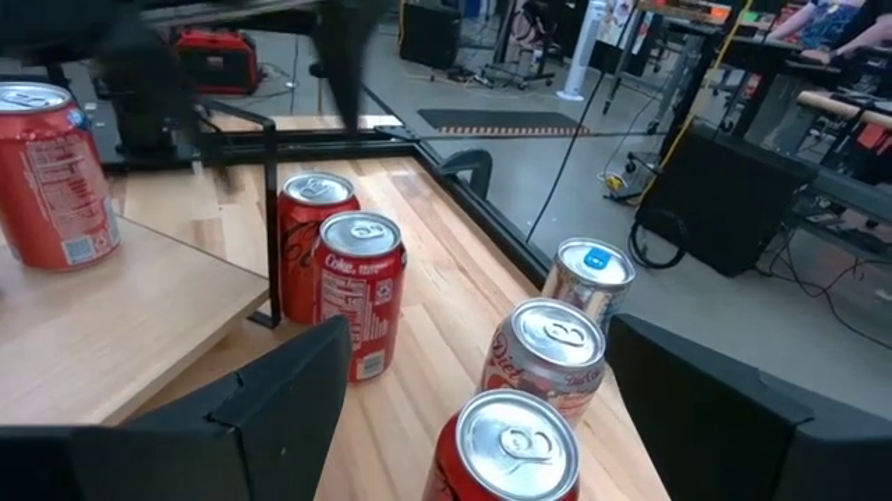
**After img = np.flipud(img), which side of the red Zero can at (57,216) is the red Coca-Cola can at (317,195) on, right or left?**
Right

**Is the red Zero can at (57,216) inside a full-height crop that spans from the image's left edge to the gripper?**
Yes

